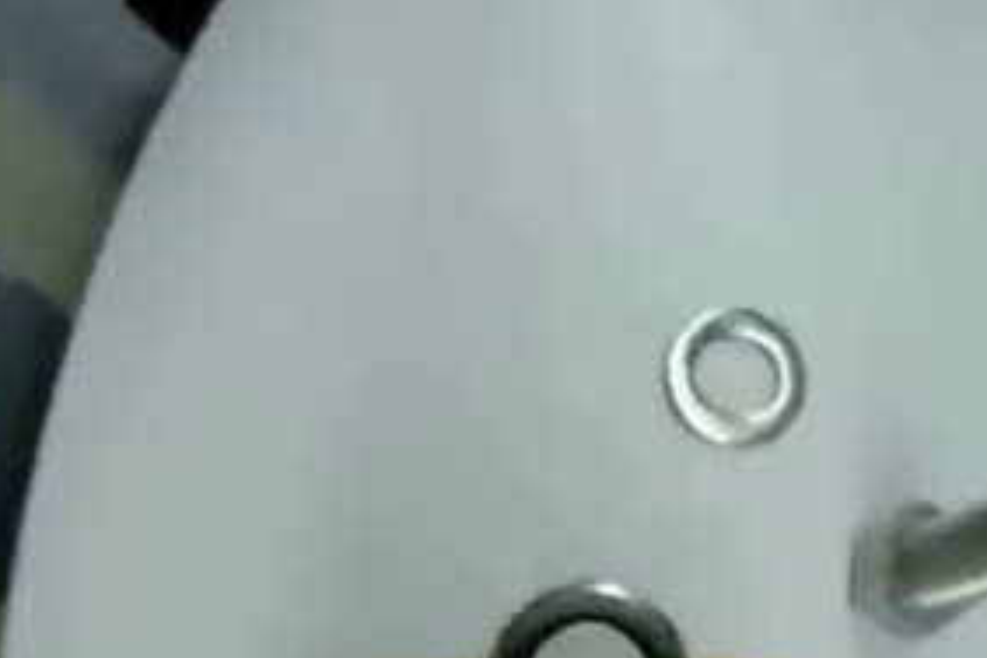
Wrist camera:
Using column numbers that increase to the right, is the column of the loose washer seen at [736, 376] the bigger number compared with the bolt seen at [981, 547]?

no

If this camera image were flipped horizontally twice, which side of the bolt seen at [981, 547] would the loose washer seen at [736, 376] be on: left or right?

left

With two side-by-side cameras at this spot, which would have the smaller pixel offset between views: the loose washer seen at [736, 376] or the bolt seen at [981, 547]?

the loose washer

